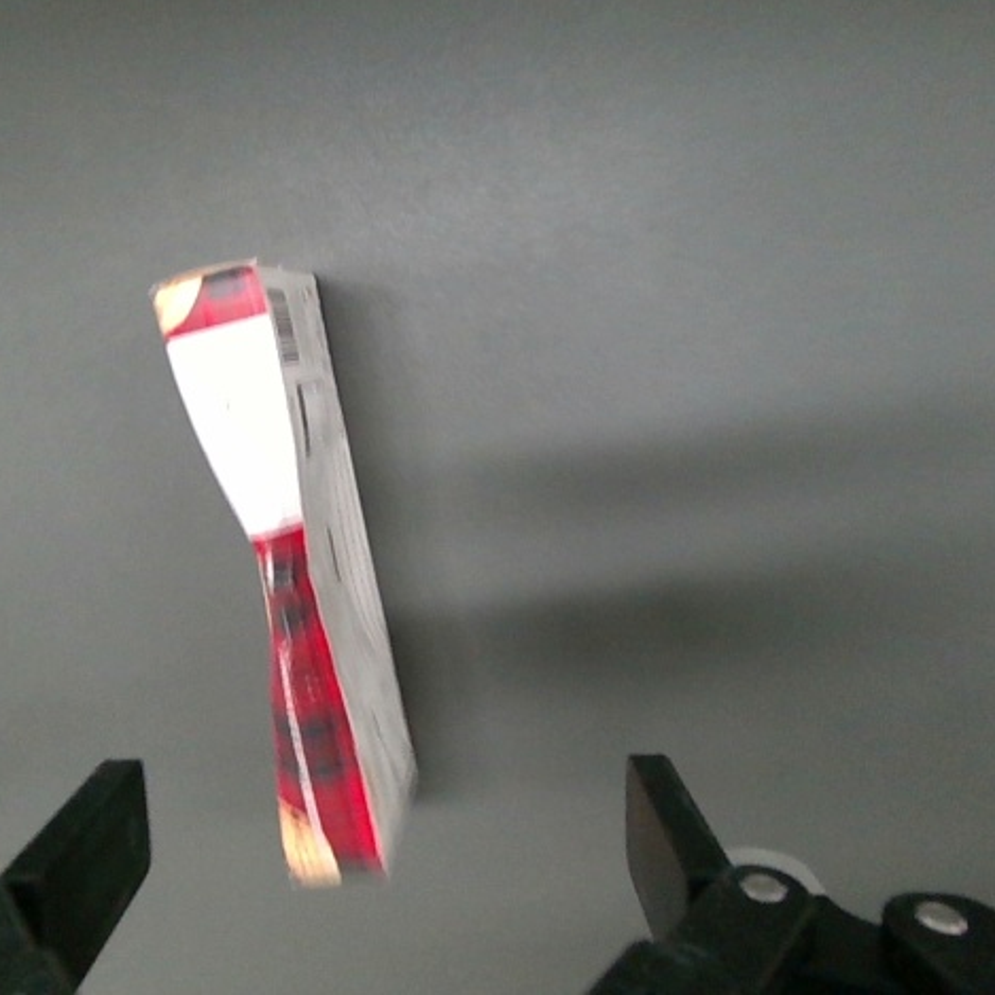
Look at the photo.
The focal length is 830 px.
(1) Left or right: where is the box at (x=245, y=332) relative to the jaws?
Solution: Should be left.
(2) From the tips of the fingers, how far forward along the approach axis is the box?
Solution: That'd be 6.1 in.
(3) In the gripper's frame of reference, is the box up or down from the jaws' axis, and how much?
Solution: Shift 3.5 in up to line up.
